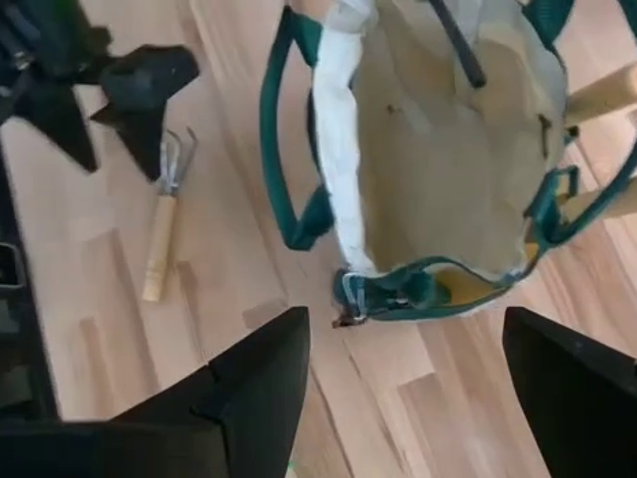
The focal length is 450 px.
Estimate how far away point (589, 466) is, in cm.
7.3
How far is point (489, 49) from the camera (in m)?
0.259
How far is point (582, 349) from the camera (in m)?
0.080
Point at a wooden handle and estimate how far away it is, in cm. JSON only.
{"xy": [162, 226], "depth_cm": 39.3}
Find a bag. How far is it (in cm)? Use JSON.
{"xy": [439, 144], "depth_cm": 37.5}
